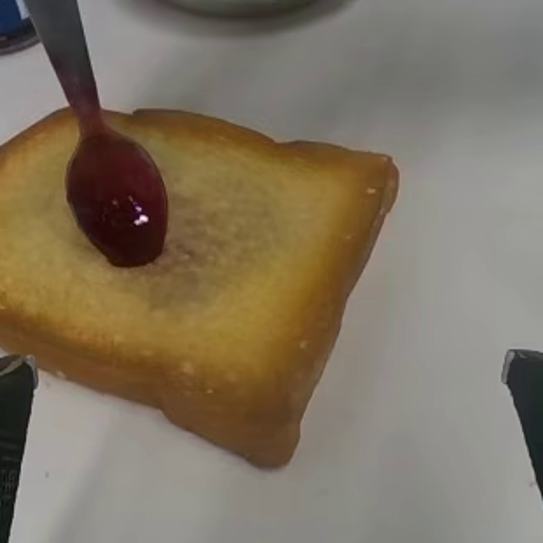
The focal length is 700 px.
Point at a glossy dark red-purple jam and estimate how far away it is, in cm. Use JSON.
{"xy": [114, 182], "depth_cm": 20.1}
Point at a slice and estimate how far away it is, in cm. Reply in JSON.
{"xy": [213, 334], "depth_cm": 19.2}
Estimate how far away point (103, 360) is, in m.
0.194
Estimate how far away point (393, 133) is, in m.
0.272
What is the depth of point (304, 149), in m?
0.235
